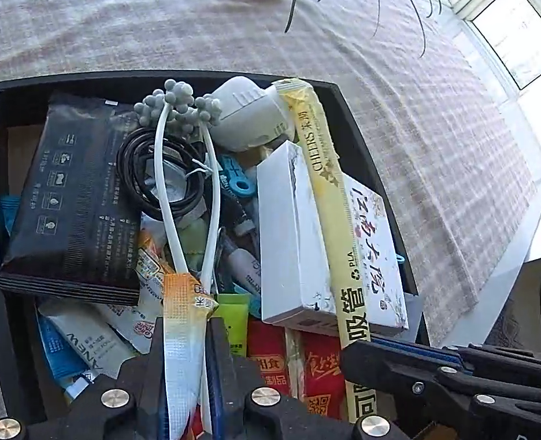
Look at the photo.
> Does the straw pack at <329, 213> fall at a range of less than 5 inches from the camera? (yes/no)
no
> Work out how far pixel <2, 298> is from the camera's viewpoint.
about 5.7 inches
> Tell me by how much pixel <330, 63> is farther from the camera than the black flat pack at <75, 196>.
about 10.7 inches
> how far the straw pack at <329, 213> from the black flat pack at <75, 196>
about 5.6 inches
> Let me know the depth of pixel <285, 233>.
about 8.5 inches
> Give the 3D distance separating pixel <20, 367> and pixel <254, 251>.
about 6.8 inches
> Is pixel <254, 251> more than 4.1 inches from where the picture was taken? (yes/no)
yes
> Camera-wise, pixel <20, 367> or pixel <155, 379>, which is closer?
pixel <155, 379>
